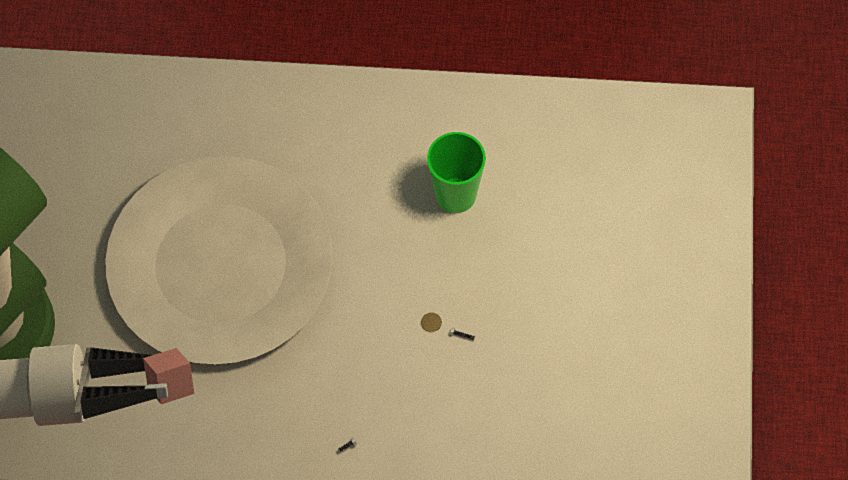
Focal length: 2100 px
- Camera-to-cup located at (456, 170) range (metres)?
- 2.43 meters
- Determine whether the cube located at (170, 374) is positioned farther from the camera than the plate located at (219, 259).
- no
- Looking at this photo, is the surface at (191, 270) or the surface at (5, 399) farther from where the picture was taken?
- the surface at (191, 270)
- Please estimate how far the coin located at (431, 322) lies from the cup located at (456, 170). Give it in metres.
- 0.18 meters
